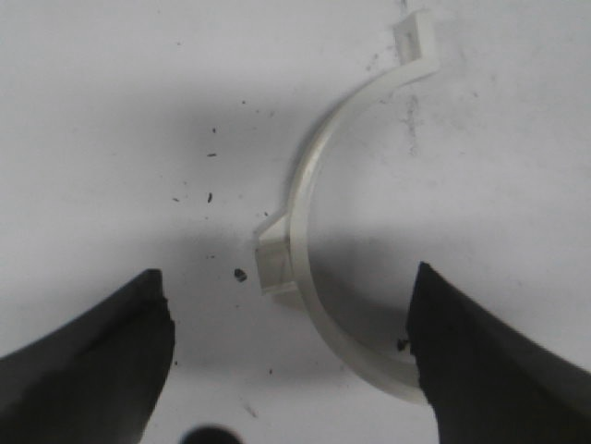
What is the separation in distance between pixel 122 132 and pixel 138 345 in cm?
9.3

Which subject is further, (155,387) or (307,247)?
(307,247)

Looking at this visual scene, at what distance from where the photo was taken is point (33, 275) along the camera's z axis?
0.162 m

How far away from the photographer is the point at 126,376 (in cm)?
8.8

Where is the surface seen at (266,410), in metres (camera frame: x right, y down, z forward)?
(-0.011, 0.079, 0.173)

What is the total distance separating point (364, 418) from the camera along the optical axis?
17.7 centimetres

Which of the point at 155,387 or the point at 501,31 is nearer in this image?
the point at 155,387

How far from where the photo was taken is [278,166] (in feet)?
0.553

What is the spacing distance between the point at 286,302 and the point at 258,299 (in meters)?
0.011

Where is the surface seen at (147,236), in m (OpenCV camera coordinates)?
(-0.054, 0.013, 0.165)

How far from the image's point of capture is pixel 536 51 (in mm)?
177

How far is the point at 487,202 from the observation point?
0.178 metres

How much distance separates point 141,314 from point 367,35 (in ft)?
0.418

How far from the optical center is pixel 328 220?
6.77 inches

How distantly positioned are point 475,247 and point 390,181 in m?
0.043

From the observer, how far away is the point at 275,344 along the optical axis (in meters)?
0.172

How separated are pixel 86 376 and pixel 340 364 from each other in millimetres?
117

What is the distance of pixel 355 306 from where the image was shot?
6.88 inches

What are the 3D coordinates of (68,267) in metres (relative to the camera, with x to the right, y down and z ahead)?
(-0.081, 0.024, 0.163)

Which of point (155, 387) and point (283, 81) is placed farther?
point (283, 81)
